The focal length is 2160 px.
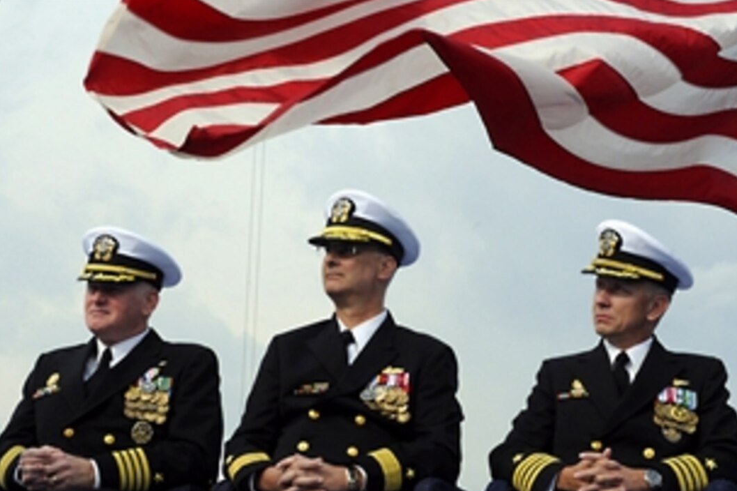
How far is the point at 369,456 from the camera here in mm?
8398

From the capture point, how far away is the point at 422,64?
31.6 ft

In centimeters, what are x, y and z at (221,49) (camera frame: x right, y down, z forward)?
(-66, -88, 969)

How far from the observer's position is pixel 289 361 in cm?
888

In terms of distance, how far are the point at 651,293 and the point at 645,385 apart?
40 centimetres

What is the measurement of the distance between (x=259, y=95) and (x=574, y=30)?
144 centimetres

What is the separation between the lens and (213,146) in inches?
365

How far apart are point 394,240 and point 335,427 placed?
0.87 metres

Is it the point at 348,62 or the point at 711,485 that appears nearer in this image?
the point at 711,485

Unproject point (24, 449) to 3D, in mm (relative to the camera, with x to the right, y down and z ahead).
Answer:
(-1428, 846, 8960)

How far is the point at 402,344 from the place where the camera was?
886 centimetres

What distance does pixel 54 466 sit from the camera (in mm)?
8569

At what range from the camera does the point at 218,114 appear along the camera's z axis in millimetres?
9648

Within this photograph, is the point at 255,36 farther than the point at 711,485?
Yes

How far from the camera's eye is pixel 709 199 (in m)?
9.43

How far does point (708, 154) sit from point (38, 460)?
3196 millimetres

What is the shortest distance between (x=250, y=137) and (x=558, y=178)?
133cm

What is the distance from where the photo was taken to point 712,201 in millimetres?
9431

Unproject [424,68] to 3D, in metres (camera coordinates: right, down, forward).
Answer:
(0.25, -0.79, 9.63)

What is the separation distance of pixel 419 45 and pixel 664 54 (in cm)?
107
